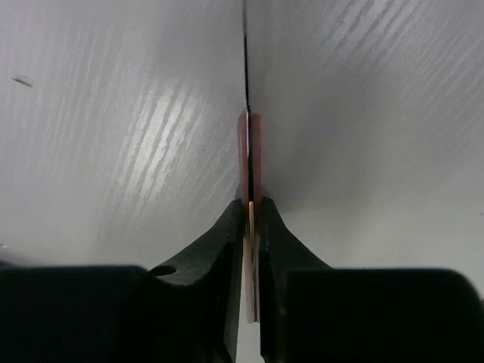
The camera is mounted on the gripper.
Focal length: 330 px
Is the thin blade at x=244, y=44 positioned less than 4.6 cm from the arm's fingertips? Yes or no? No
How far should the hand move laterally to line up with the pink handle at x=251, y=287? 0.2 cm to the left
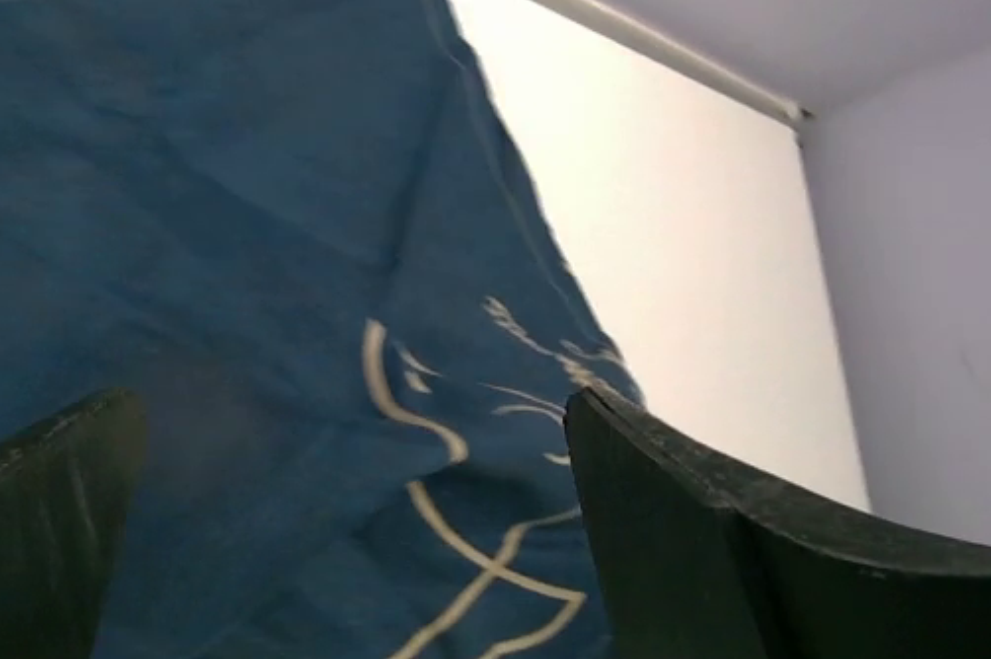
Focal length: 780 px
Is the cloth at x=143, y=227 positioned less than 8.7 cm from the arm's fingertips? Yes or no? No
